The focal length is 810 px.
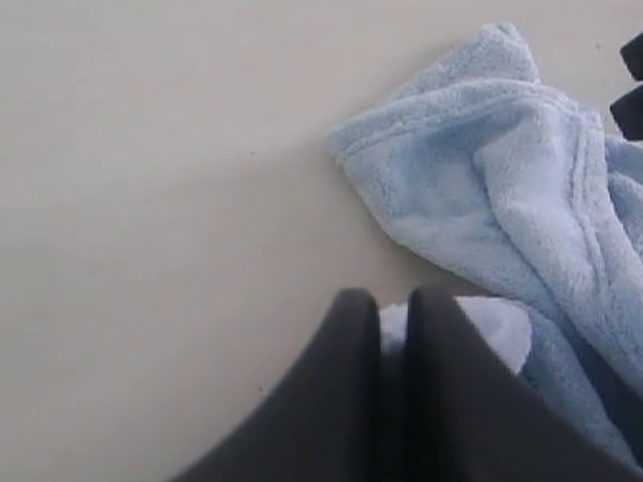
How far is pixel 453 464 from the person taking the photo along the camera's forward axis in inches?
2.96

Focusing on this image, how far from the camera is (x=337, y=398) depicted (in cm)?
8.6

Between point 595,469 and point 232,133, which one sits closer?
point 595,469

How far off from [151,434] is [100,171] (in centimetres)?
15.4

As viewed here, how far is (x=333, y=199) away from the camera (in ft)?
1.545

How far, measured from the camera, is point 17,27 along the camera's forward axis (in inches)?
20.50

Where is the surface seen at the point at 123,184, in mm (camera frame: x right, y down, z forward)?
(-111, -32, 471)

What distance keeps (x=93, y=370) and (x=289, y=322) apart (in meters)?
0.098

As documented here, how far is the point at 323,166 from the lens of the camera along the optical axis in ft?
1.580

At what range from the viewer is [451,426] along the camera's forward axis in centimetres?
8.1

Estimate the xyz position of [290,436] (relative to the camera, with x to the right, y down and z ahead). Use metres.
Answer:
(-0.003, 0.018, 0.079)

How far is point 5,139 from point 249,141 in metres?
0.136

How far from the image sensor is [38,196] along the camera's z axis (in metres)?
0.466

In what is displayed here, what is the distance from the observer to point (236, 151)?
1.586 ft

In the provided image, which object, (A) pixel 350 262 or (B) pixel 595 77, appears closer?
(A) pixel 350 262

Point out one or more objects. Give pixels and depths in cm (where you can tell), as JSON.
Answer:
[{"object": "light-blue towel", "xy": [618, 231]}, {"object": "beige table", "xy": [98, 57], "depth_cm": 51.2}]

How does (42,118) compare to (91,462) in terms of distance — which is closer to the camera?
(91,462)

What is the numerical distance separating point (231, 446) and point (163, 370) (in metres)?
0.357
